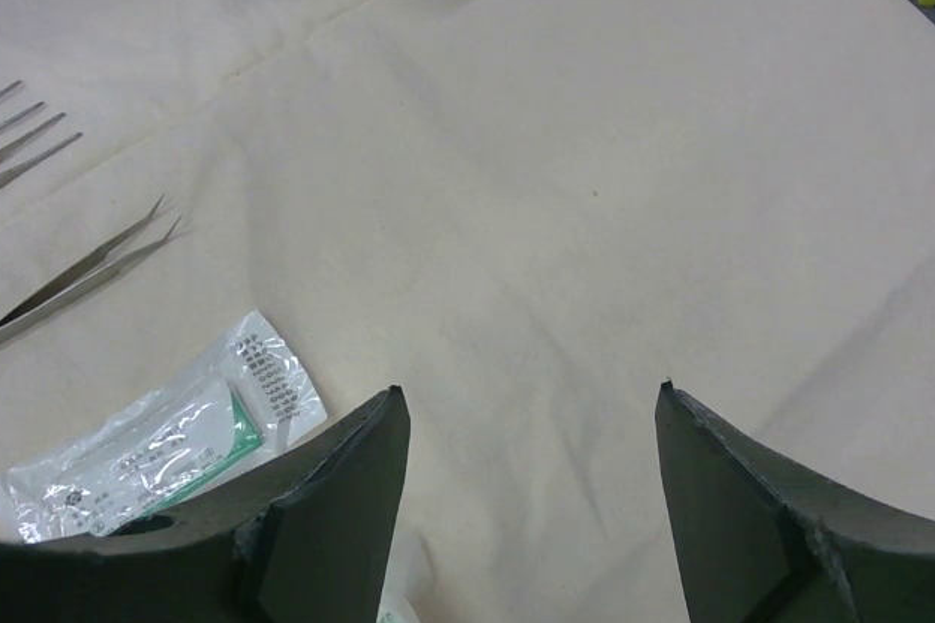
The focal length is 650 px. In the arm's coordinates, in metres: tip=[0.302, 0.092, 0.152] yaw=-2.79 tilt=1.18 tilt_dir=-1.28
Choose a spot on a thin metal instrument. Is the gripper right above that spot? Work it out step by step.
Thin metal instrument: at (93, 271)
Spot straight below the gripper: (492, 459)
Offset right in the image ≈ -0.178 m
Offset up in the image ≈ 0.080 m
Image right, in the arm's axes = (cos(yaw), sin(yaw)) = (cos(-2.79), sin(-2.79)) = (-0.939, -0.344)
Image up, in the arm's axes = (-sin(yaw), cos(yaw)) = (0.344, -0.939)
Move = offset right × image right + offset up × image up = -0.178 × (-0.939, -0.344) + 0.080 × (0.344, -0.939) = (0.195, -0.014) m
Target = tip + move = (0.302, 0.092) + (0.195, -0.014) = (0.497, 0.078) m
Length of the move = √(0.195² + (-0.014)²) = 0.196 m
Lined up (within 0.02 m)? 0.196 ≥ 0.02, so no
